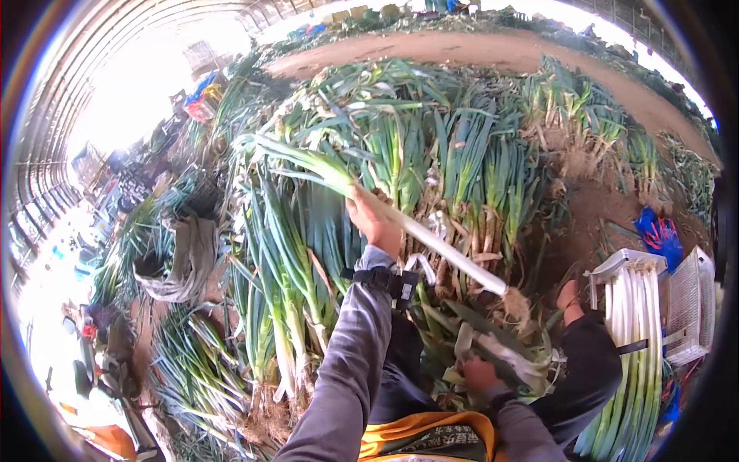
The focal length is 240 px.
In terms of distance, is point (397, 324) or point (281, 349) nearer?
point (397, 324)

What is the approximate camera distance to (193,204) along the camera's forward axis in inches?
50.94

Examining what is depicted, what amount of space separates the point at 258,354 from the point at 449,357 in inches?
25.98

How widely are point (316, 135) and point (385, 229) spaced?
870mm

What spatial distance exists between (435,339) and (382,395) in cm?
36.9

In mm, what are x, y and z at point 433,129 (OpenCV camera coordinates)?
(338, -524, 1127)

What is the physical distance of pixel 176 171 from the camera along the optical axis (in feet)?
7.245

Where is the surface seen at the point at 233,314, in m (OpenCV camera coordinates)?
(-0.683, 0.430, 1.003)

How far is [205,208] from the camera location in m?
1.428

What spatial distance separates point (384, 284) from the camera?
0.376 meters

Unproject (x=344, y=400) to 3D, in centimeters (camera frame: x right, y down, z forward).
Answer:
(-3.3, 22.5, 25.2)

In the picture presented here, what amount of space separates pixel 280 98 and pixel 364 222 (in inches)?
75.50

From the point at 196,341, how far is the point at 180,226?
0.659 meters

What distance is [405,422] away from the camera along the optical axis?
1.121ft

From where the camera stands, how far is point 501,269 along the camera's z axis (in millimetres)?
733

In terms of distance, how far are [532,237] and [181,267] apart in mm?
1684

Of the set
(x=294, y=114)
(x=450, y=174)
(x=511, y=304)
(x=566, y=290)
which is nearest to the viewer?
(x=511, y=304)

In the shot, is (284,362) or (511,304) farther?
(284,362)

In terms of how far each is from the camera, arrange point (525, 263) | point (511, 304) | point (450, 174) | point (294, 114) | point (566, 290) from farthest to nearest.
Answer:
1. point (294, 114)
2. point (450, 174)
3. point (525, 263)
4. point (566, 290)
5. point (511, 304)

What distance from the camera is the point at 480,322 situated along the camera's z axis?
65.8 centimetres

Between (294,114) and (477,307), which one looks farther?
(294,114)

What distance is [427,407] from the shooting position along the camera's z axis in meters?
0.378

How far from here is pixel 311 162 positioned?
0.530 m
